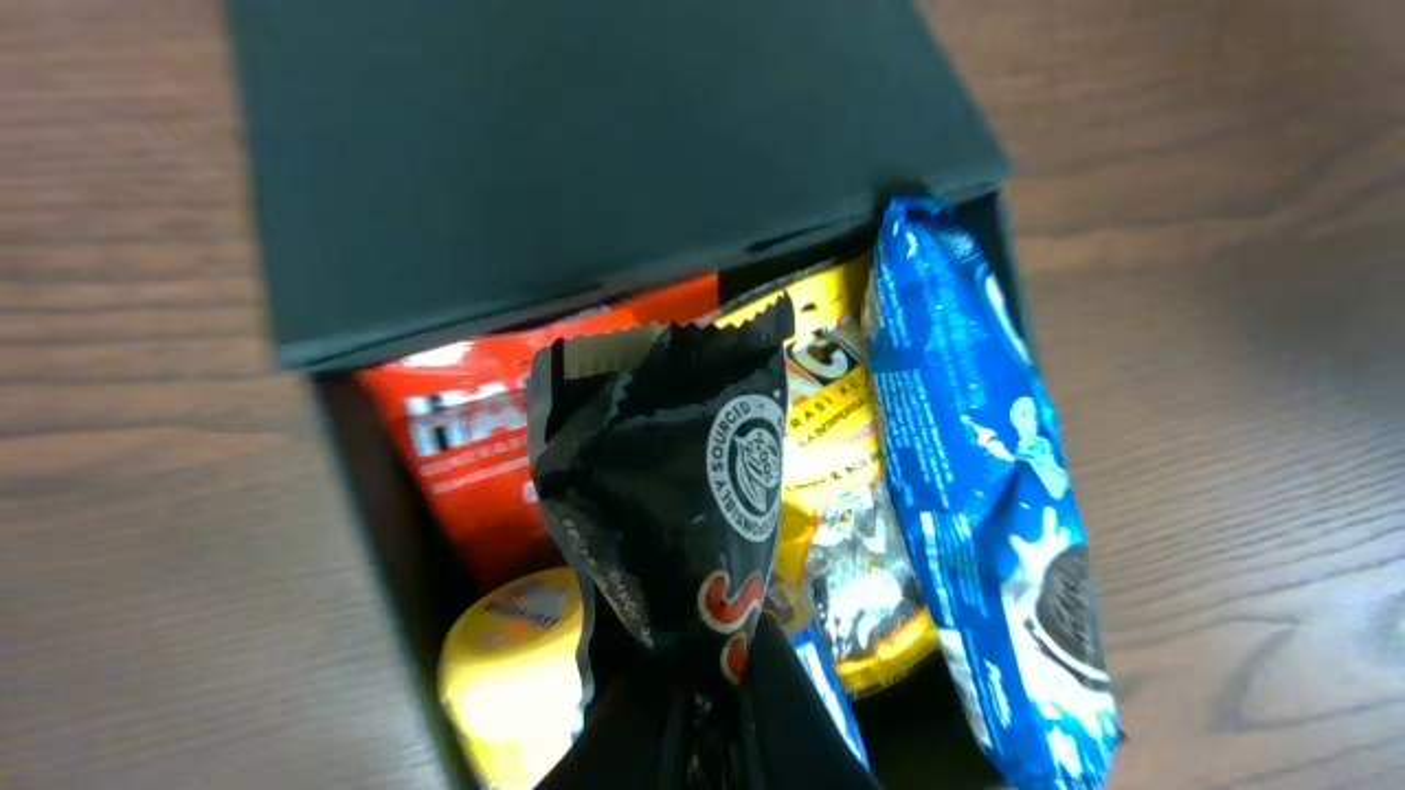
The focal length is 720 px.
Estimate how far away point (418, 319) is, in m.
0.173
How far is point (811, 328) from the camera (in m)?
0.233
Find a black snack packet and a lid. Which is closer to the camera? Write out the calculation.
Black snack packet: at (655, 398), depth ≈ 7.5 cm
Lid: at (530, 154), depth ≈ 19.1 cm
Depths: 7.5 < 19.1
Closer: black snack packet
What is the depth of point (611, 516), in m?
0.070
